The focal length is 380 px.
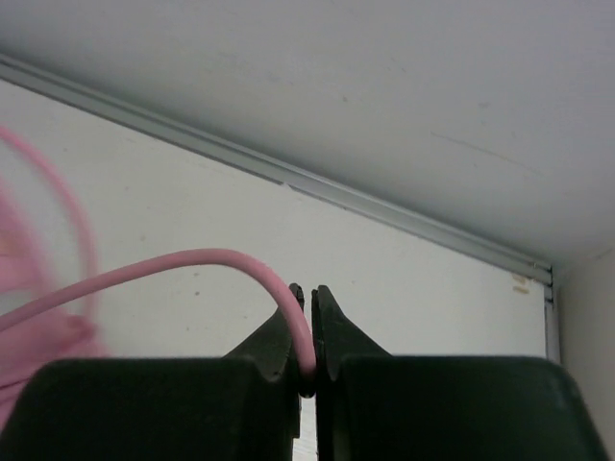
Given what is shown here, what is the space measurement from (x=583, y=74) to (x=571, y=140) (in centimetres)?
9.6

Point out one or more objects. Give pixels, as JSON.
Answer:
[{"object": "pink cord", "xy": [174, 264]}]

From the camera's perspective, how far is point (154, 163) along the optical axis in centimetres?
56.9

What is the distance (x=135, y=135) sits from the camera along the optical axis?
0.58m

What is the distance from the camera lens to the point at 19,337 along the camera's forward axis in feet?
1.43

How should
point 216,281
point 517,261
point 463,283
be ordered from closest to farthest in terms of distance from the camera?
point 216,281
point 463,283
point 517,261

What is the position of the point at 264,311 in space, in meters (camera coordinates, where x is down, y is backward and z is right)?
(0.107, -0.513, -0.058)

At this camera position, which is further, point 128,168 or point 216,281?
point 128,168

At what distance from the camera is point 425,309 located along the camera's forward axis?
1.870 feet

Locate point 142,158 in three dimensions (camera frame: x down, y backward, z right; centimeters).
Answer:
(-11.1, -56.9, -24.8)

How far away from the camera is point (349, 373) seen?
0.04m

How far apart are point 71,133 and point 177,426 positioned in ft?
2.13

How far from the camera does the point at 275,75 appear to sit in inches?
20.33

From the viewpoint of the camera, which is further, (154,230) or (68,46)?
(68,46)

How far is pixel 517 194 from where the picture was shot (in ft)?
1.88

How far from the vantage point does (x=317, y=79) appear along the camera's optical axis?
1.648ft

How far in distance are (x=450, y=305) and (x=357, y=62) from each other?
0.38m

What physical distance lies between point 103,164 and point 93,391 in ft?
1.97
